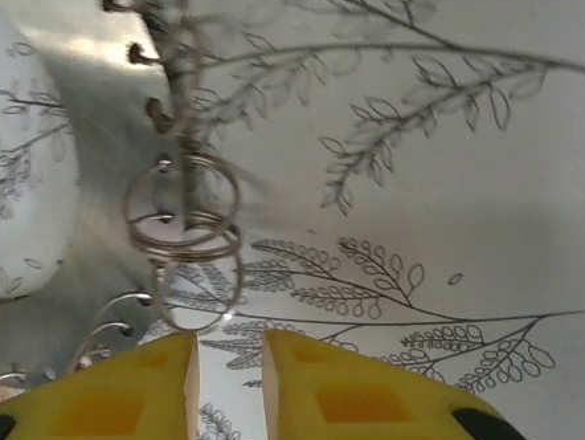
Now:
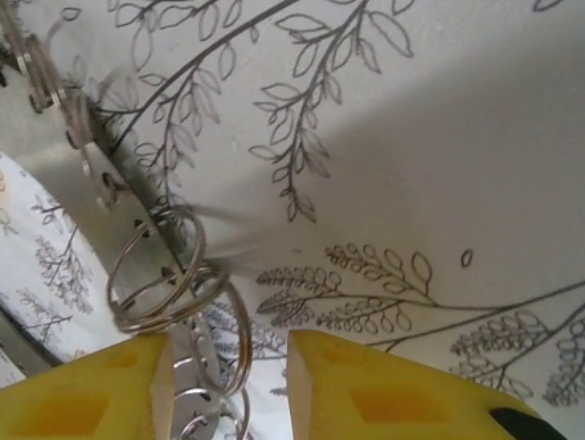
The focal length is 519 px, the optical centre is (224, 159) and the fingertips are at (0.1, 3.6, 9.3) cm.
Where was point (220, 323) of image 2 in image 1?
[183, 270]
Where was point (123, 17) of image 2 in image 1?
out of view
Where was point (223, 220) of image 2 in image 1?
[249, 184]
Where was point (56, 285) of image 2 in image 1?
out of view
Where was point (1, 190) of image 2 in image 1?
out of view
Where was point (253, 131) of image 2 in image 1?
[334, 126]
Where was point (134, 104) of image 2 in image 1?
[220, 52]
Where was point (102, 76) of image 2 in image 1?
[200, 12]
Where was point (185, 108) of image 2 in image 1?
[278, 80]
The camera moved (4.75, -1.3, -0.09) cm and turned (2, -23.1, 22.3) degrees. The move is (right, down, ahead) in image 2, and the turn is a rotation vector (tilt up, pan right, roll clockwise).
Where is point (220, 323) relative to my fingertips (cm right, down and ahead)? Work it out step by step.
Match in image 1: (183, 270)
Lens distortion: small
Without the rotation = (183, 270) rotated by (-2, 23.1, -22.3) degrees = (448, 262)
Disparity in x = 448 - 220 = 228 px
Pixels from centre = 448 - 224 = 224 px
Depth = (focal length * move right - pixels from centre * move ahead) / disparity = (519 * 4.75 - 224 * (-0.09)) / 228 = (2465.25 - (-20.16)) / 228 = 2485.41 / 228 = 10.9 cm
Right of the camera = (x - centre x) * depth / focal length = (220 - 224) * 10.9 / 519 = -0.1 cm
Down from the camera = (y - centre y) * depth / focal length = (323 - 159) * 10.9 / 519 = 3.4 cm
Offset = (right, down, depth) - fingertips = (-0.1, 3.4, 10.9) - (0.1, 3.6, 9.3) = (-0.2, -0.2, 1.6) cm
Between the fingers? maybe
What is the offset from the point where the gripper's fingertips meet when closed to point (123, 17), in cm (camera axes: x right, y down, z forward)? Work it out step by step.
Match in image 1: out of view, so can't triangulate
Depth by eye: about 8.8 cm
Right of the camera = (x - centre x) * depth / focal length = (123 - 224) * 8.8 / 519 = -1.7 cm
Down from the camera = (y - centre y) * depth / focal length = (17 - 159) * 8.8 / 519 = -2.4 cm
Offset = (right, down, depth) - fingertips = (-1.7, -2.4, 8.8) - (0.1, 3.6, 9.3) = (-1.8, -6.0, -0.5) cm
Between the fingers? no
